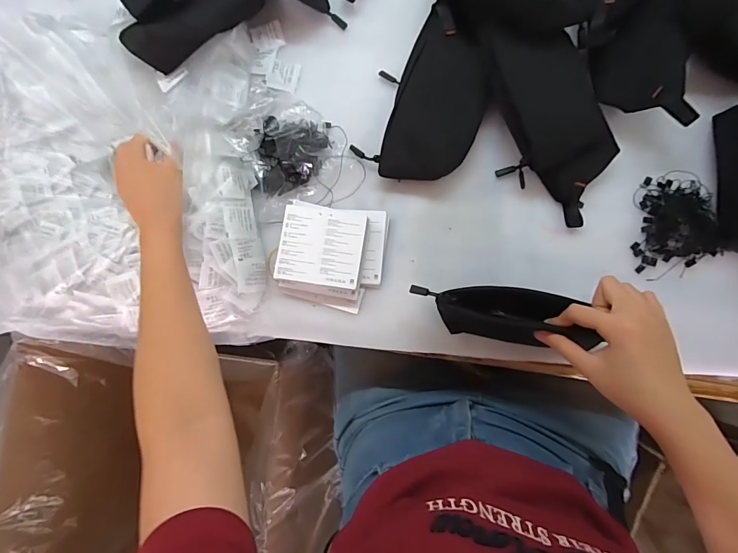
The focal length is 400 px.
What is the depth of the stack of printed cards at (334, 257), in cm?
48.4
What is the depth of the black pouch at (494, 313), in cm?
41.5
